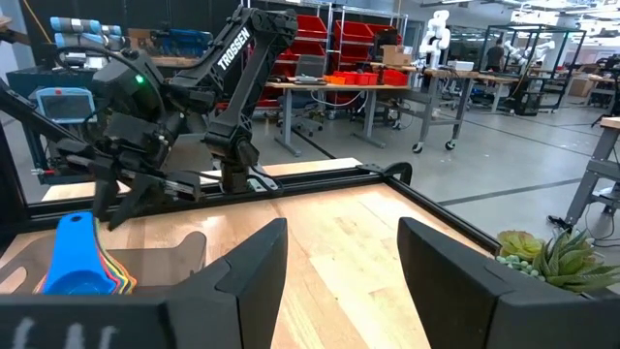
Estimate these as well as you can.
- what's the side-to-side gap from the fingers to the basket at pixel 184,253
In cm, please.
- 20.4 cm left
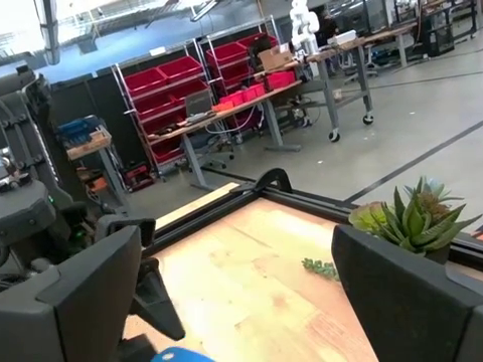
- what's the side-to-side gap from the fingers to the plant at pixel 413,221
In cm, please.
- 19.9 cm right
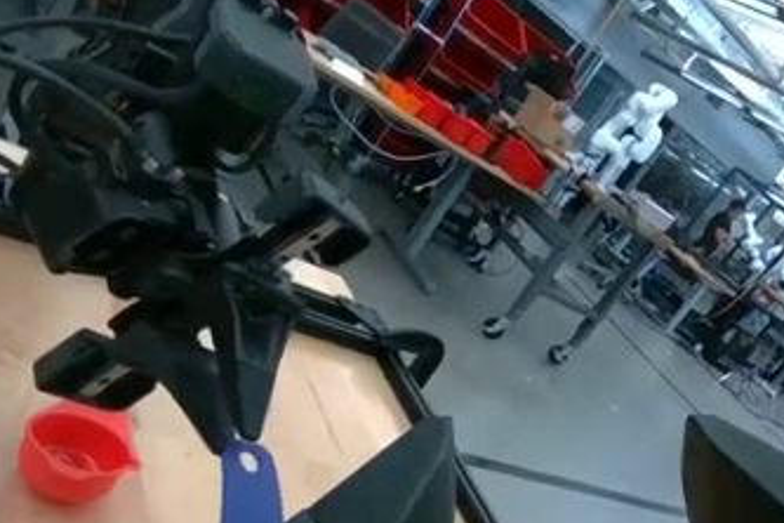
- what's the side-to-side gap from the fingers to the red cup
In cm, please.
- 25.5 cm left
